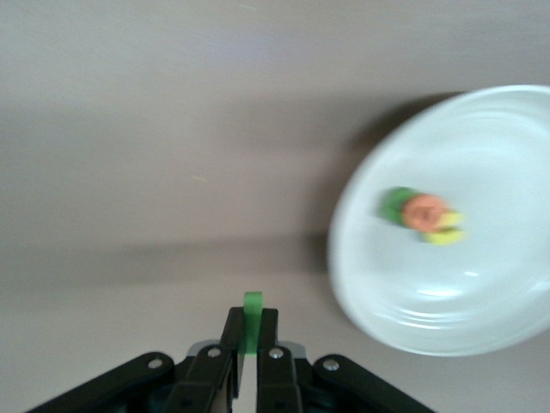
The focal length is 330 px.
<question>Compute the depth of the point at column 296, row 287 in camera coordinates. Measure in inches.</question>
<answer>10.0 in</answer>
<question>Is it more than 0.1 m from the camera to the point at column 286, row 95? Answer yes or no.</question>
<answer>yes</answer>
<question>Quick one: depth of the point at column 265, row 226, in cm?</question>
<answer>23.5 cm</answer>
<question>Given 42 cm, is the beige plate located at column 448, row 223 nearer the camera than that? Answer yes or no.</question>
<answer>yes</answer>
